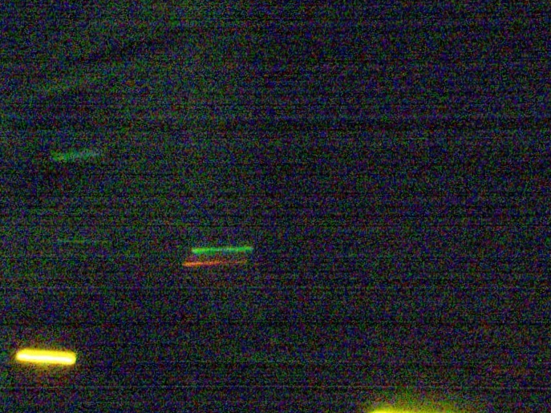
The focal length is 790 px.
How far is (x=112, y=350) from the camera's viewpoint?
5269mm

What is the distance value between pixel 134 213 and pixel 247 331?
1.25 m

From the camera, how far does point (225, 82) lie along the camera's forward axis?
504 centimetres

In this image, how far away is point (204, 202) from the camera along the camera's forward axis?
5.04 metres

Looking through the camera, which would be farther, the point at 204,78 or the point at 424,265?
the point at 204,78

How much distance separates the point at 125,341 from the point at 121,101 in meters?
1.60

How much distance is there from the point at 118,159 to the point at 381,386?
232 cm

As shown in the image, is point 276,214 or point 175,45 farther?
point 175,45

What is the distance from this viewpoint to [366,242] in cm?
508

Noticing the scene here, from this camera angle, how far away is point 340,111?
4482 millimetres

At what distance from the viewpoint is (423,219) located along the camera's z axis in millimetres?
4154

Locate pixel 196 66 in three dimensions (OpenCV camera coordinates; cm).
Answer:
(-52, -88, 524)

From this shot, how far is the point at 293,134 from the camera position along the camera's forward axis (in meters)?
4.74

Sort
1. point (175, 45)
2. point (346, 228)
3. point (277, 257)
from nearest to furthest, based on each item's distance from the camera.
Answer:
point (346, 228)
point (277, 257)
point (175, 45)

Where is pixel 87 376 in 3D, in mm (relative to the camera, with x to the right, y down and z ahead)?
(-1344, 1162, 5493)

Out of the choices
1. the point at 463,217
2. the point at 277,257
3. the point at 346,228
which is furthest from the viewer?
the point at 277,257

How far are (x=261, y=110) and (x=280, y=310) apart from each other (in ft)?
3.89

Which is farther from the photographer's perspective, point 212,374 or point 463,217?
point 212,374

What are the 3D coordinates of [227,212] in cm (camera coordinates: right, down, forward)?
(-30, 4, 494)

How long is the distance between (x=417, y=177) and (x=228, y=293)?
4.58 feet

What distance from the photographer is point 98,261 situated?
18.2 ft

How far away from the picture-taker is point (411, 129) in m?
4.49

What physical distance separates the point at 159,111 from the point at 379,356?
210 cm
